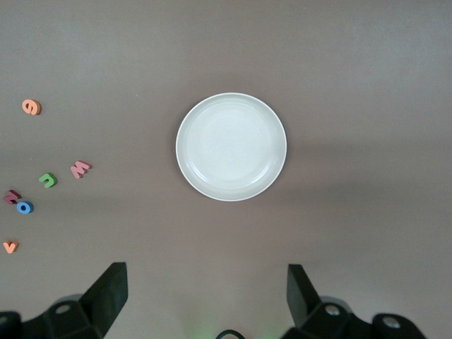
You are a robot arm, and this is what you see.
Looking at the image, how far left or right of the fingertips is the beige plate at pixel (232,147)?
Maybe 2.2 centimeters right.
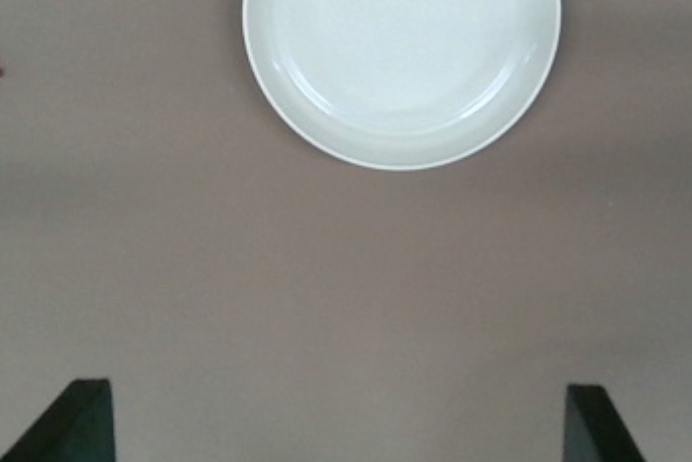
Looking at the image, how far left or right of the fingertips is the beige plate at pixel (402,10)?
Maybe 1.8 centimeters right.
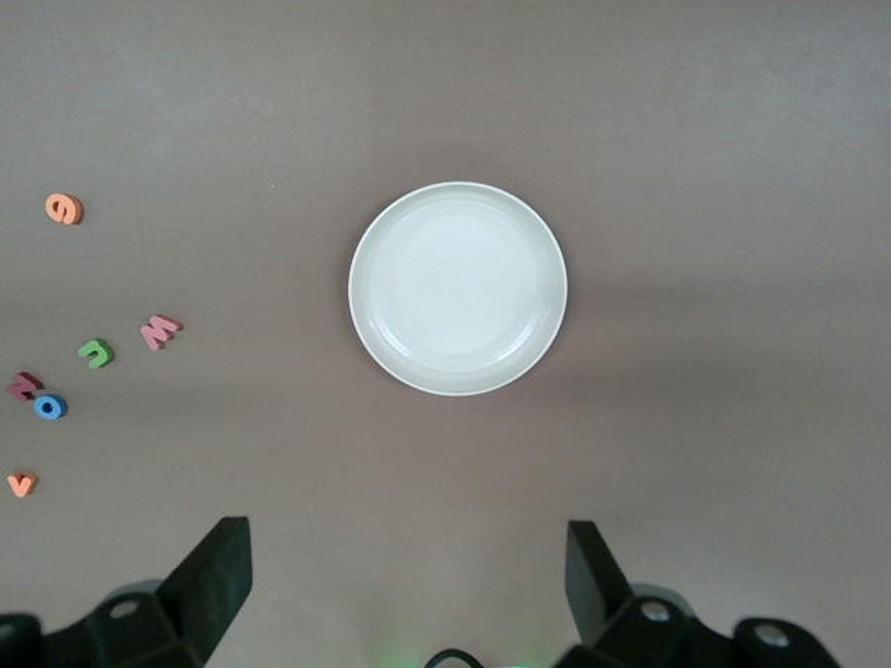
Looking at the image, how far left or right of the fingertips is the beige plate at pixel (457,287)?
Maybe 2.2 centimeters right.
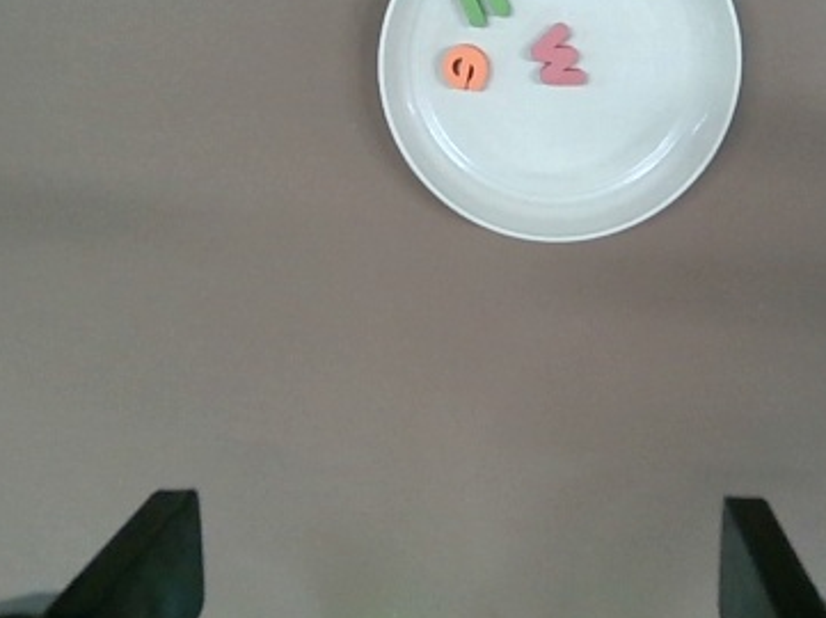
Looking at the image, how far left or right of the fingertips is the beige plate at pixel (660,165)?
Maybe 9.1 centimeters right.
